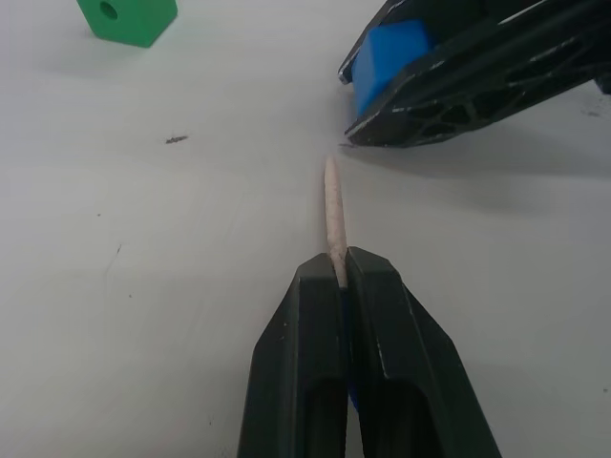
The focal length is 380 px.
Order the point at [289, 122] and the point at [370, 353] by distance to the camera: which is closest?
Answer: the point at [370, 353]
Order the point at [530, 36] and the point at [220, 220] by distance to the camera: which is closest?
Answer: the point at [530, 36]
Order the point at [349, 298] and the point at [405, 138] by distance to the camera: which is closest?
Answer: the point at [349, 298]
Range to the point at [417, 176]?
Answer: around 13 cm
Could you work out the distance between the point at [530, 36] and the point at [220, 220]?
Answer: around 10 cm
